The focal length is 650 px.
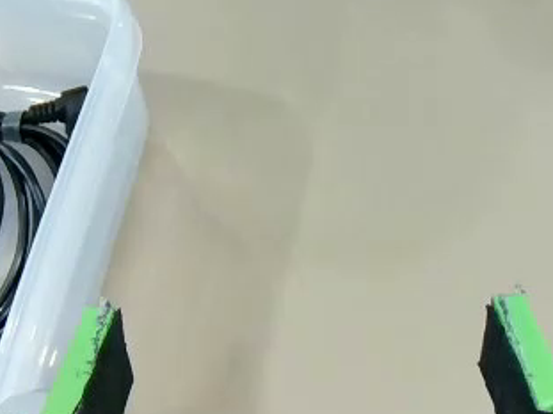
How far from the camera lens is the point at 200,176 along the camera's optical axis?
0.406 metres

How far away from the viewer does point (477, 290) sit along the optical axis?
364 mm

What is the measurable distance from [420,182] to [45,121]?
24.0 cm

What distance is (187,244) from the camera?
392 mm

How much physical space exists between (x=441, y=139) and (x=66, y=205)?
234mm

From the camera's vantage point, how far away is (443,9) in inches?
16.97

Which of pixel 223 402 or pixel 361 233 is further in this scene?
pixel 361 233

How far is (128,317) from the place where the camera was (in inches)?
14.94

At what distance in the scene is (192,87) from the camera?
429mm

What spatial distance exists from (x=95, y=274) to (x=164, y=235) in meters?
0.051

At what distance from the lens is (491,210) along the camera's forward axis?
37.9 centimetres

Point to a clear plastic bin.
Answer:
[105,80]

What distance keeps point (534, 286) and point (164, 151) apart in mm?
247

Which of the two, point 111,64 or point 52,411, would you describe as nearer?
point 52,411

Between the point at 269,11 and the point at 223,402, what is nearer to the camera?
the point at 223,402

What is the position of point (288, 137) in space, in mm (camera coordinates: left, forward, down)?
(-8, 409, -44)

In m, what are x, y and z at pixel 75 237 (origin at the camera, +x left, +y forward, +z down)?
(0.098, 0.304, 0.016)

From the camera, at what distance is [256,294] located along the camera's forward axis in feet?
1.237
